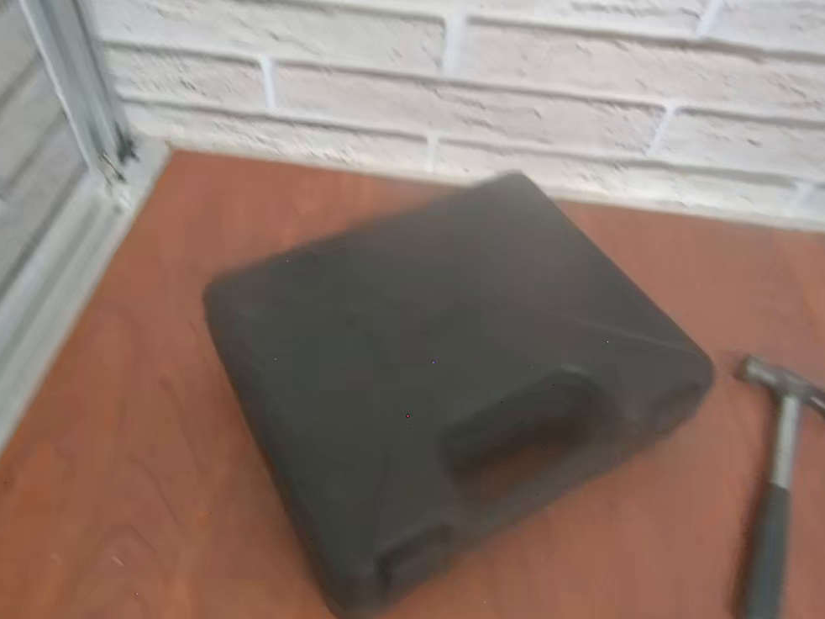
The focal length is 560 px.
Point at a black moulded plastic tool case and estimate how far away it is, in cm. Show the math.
Location: (430, 384)
Edges: (265, 459), (644, 292)
Size in pixels = sqrt((644 - 265)^2 + (459 - 292)^2) = 414 px
Actual size ≈ 22.7 cm
Depth = focal length * actual size / size in pixels = 560 * 22.7 / 414 = 30.7 cm
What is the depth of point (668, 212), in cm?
48.4
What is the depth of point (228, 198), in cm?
46.8
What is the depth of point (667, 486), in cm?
33.1
